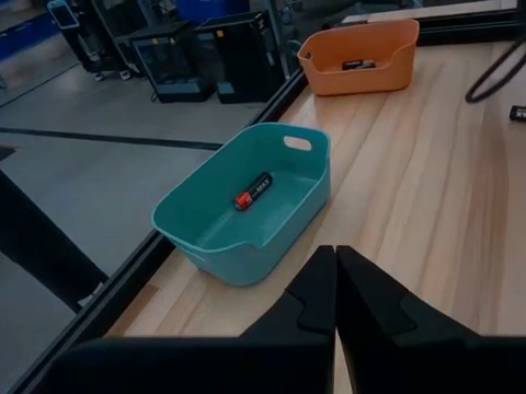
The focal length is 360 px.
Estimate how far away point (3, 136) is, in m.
3.101
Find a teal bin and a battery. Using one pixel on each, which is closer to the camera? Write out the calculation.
Teal bin: pixel (232, 251), depth ≈ 24.5 cm
Battery: pixel (247, 197), depth ≈ 35.1 cm
Depths: 24.5 < 35.1
Closer: teal bin
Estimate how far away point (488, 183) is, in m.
0.308
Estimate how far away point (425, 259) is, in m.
0.267
